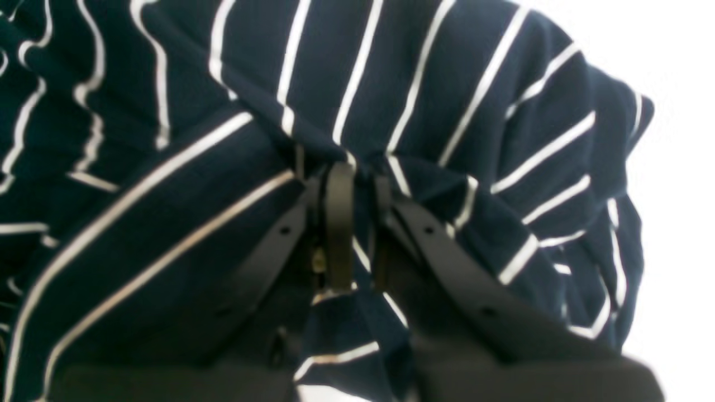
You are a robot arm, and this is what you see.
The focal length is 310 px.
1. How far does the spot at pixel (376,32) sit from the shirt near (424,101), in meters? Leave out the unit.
0.030
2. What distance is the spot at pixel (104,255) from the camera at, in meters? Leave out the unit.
0.106
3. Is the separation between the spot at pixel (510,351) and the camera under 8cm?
Yes
